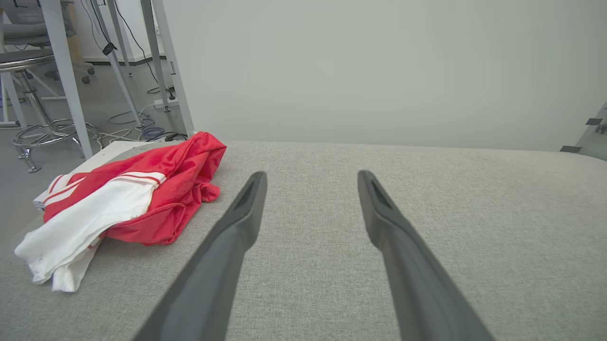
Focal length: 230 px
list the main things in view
red and white cloth, gripper fingers, grey surface, white panel, stool, cables, metal frame legs
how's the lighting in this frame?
The lighting is bright and fairly even, with no harsh shadows on the grey surface.
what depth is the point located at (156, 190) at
25.3 centimetres.
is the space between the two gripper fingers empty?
Yes, nothing held
